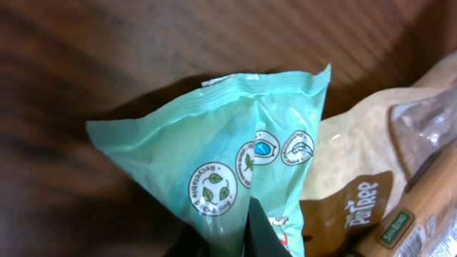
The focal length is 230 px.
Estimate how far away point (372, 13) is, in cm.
13.9
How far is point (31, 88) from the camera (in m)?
0.07
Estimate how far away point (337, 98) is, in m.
0.14
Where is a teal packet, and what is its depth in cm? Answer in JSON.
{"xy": [228, 157], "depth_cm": 7.9}
